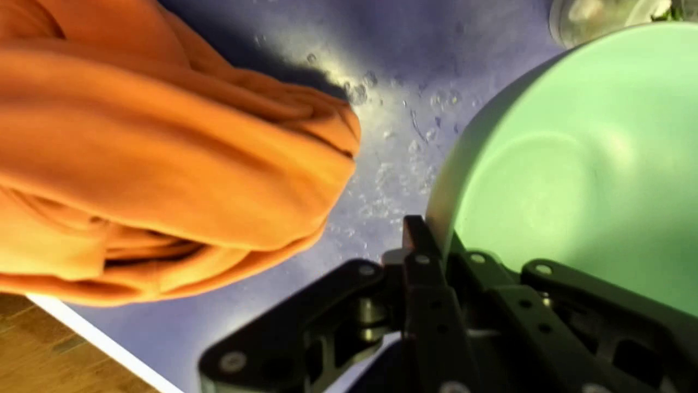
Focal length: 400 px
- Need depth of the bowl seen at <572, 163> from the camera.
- 19.8 cm
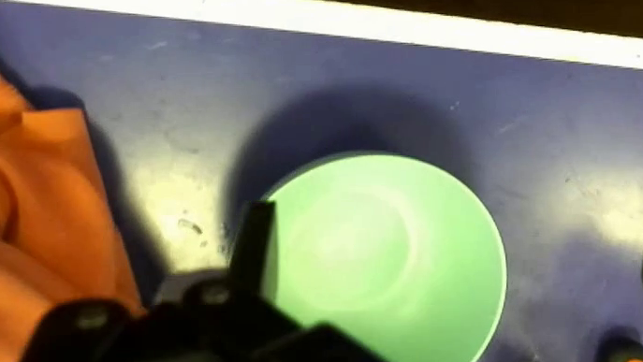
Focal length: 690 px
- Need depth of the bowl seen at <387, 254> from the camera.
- 46.8 cm
